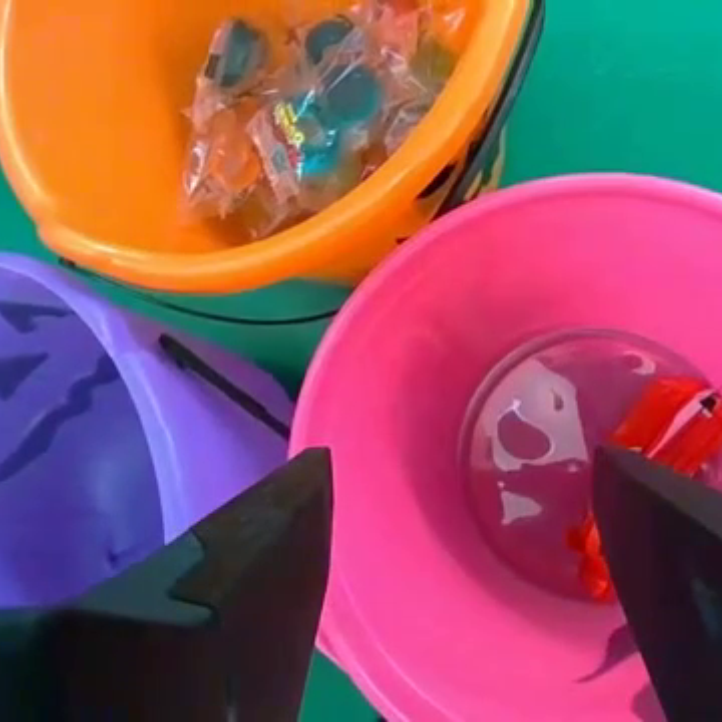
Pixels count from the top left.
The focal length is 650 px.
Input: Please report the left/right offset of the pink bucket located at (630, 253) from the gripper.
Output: 5.0 cm to the right
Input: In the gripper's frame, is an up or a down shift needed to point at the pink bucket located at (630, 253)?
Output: Up
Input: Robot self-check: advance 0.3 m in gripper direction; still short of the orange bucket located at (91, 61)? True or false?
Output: False
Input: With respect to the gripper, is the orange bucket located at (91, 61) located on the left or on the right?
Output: Left
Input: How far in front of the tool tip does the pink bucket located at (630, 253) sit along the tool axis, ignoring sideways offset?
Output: Roughly 8.6 cm
